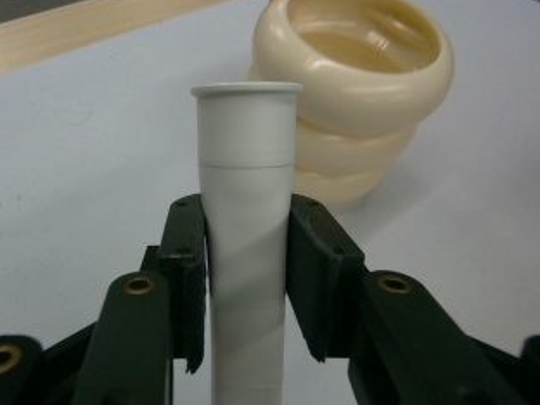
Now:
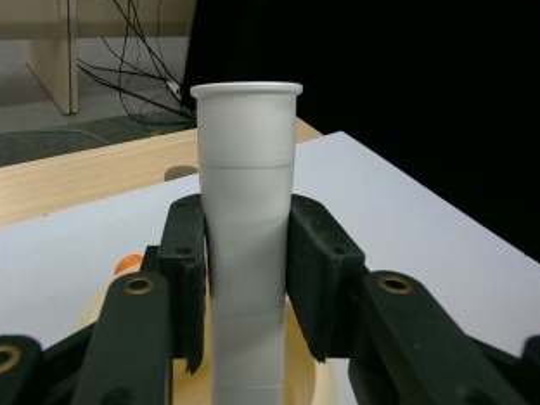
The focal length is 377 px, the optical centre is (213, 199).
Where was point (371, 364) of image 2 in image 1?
on the gripper
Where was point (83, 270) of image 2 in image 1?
[204, 60]
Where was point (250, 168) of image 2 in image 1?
moved
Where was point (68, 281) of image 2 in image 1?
[194, 67]
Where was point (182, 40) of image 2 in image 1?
out of view
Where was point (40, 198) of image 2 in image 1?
[144, 18]
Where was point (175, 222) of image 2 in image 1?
on the gripper
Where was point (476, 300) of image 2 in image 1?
out of view
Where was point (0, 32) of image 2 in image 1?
out of view
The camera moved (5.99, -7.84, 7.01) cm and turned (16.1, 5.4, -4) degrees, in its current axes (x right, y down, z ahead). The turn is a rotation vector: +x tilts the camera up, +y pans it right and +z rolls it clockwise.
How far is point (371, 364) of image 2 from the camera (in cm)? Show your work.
In image 1: it moves with the camera, so can't triangulate
Depth by eye ≈ 6.5 cm
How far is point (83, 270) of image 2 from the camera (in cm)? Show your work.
In image 1: (204, 60)
Lens distortion: small
Corrected for the turn = (204, 60) rotated by (-16.1, -5.4, 4) degrees = (175, 170)
Shift in y = 170 - 270 = -100 px
Pixels from centre = 170 - 199 = -29 px
Depth = (focal length * move down - pixels from centre * move ahead) / shift = (377 * (-7.84) - (-29) * 7.01) / (-100) = (-2955.68 - (-203.29)) / (-100) = -2752.39 / (-100) = 27.5 cm
